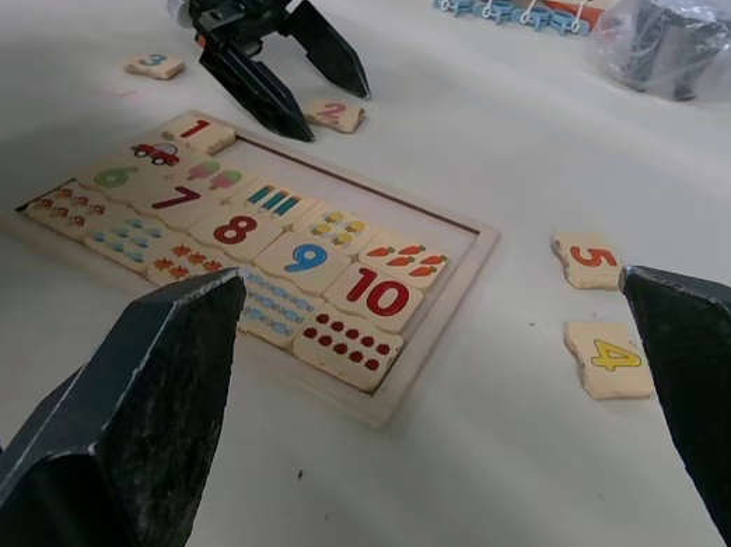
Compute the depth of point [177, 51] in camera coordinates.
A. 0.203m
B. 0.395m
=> B.
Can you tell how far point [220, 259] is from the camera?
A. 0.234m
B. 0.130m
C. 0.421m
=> A.
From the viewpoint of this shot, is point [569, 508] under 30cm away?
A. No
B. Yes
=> B.
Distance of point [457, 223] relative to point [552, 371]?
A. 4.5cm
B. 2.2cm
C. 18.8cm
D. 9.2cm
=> D.
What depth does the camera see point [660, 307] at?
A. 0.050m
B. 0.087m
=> B.
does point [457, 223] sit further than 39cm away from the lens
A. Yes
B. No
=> B.
